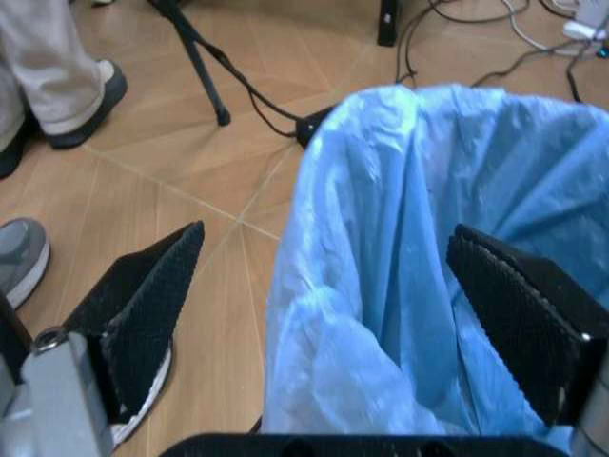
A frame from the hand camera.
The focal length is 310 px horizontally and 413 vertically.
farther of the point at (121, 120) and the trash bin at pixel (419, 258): the point at (121, 120)
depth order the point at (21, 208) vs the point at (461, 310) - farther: the point at (21, 208)
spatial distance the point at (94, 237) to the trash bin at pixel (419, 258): 53 cm
